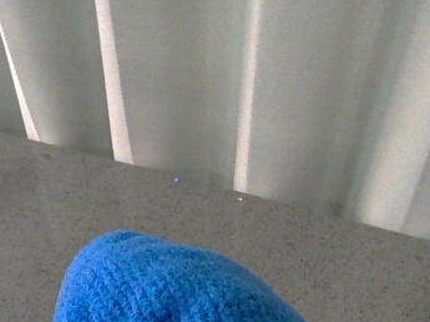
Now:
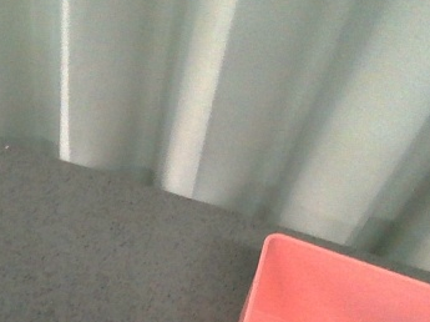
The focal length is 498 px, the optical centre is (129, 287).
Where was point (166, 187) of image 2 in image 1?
[366, 220]
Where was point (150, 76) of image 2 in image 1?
[351, 87]
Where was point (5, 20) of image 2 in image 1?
[183, 41]
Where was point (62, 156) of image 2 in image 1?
[238, 187]
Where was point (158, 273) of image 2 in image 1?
out of view
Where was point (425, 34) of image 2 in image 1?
out of view
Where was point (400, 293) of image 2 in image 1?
out of view
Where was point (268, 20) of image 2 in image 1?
out of view
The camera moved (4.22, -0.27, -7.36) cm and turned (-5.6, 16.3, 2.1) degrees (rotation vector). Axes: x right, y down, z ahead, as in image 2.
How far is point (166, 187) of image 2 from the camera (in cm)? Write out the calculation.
In image 1: (366, 220)
Lens distortion: small
With the camera's turn undone = (366, 220) rotated by (5.6, -16.3, -2.1) degrees = (209, 172)
Shift in x = 209 − 166 = 43 px
Pixels from centre = 209 − 129 = 80 px
Depth = (focal length × move right − pixels from centre × move ahead) / shift = (498 × 4.22 − 80 × (-7.36)) / 43 = (2101.56 − (-588.8)) / 43 = 2690.36 / 43 = 62.6 cm
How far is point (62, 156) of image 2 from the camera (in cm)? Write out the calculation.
In image 1: (238, 187)
Lens distortion: small
With the camera's turn undone = (238, 187) rotated by (5.6, -16.3, -2.1) degrees = (91, 136)
Shift in x = 91 − 62 = 29 px
Pixels from centre = 91 − 129 = -38 px
Depth = (focal length × move right − pixels from centre × move ahead) / shift = (498 × 4.22 − (-38) × (-7.36)) / 29 = (2101.56 − 279.68) / 29 = 1821.88 / 29 = 62.8 cm
